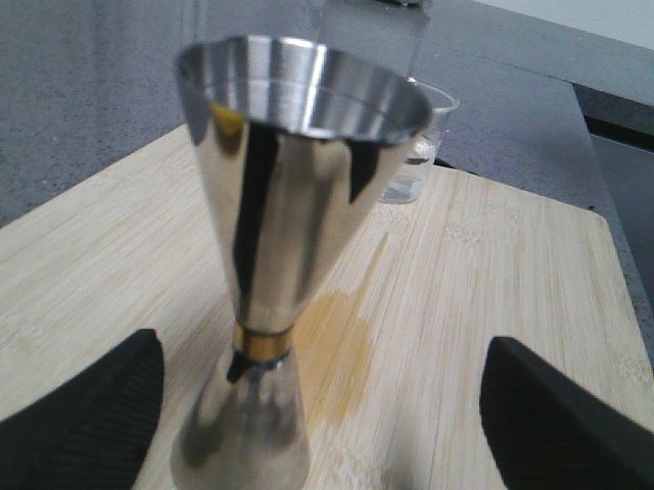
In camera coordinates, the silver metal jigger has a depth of 7.1 centimetres.
